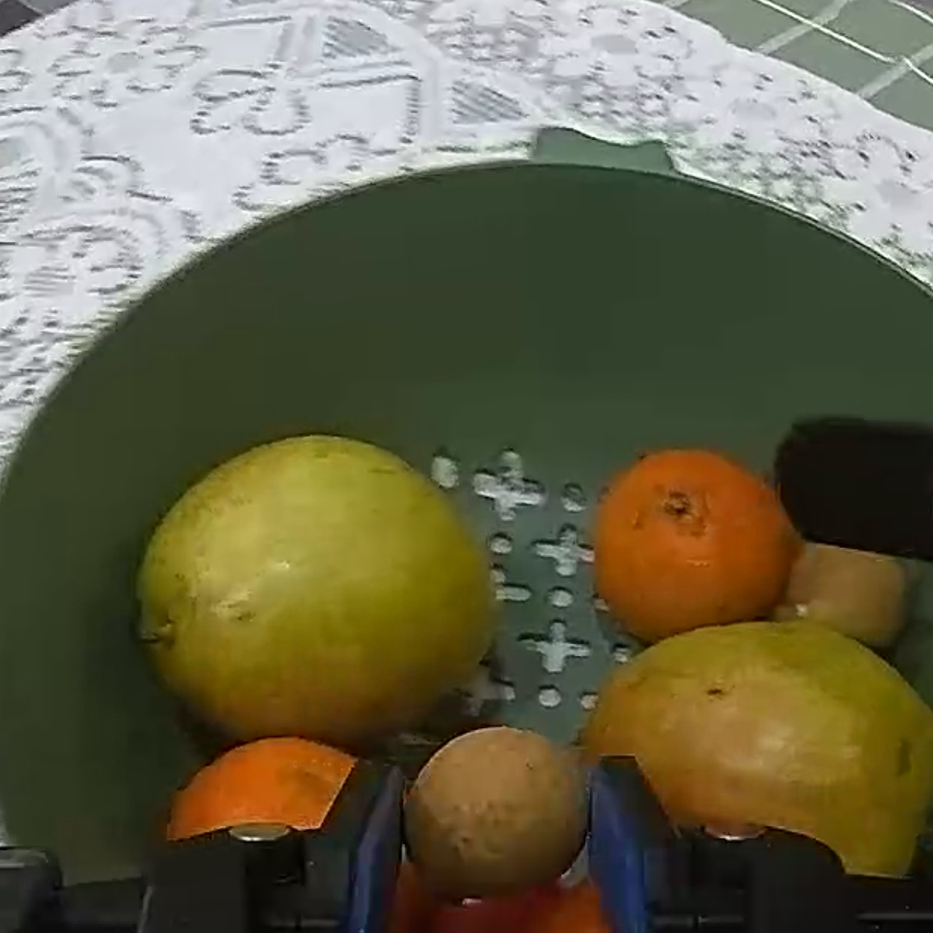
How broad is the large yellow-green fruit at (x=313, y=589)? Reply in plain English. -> The large yellow-green fruit at (x=313, y=589): about 7.0 centimeters.
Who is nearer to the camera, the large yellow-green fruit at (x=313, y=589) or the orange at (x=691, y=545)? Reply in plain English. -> The large yellow-green fruit, by the look of it.
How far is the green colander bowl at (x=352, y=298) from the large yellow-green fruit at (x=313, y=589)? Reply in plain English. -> About 7.4 centimeters apart.
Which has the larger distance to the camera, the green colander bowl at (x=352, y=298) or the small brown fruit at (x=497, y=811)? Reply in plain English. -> The green colander bowl is further away.
